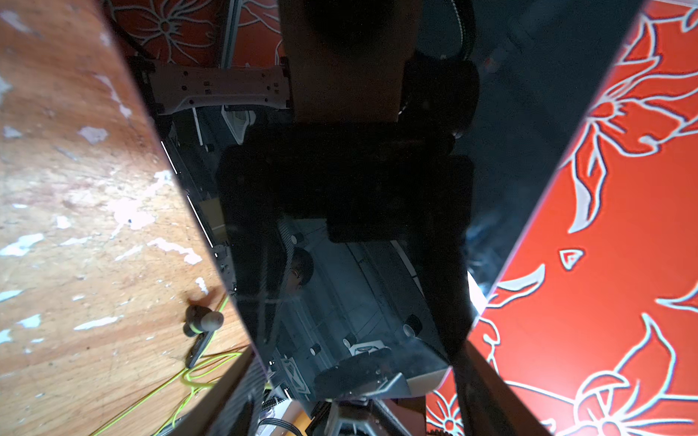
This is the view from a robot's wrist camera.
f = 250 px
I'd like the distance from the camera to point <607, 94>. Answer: Around 44.5cm
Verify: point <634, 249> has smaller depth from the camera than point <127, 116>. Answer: No
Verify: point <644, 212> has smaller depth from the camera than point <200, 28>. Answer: No
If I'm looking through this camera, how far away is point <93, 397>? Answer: Around 14.9cm
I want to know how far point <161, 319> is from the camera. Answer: Around 15.3cm
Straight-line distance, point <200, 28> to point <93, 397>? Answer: Around 19.3cm
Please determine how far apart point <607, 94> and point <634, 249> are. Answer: Around 26.8cm
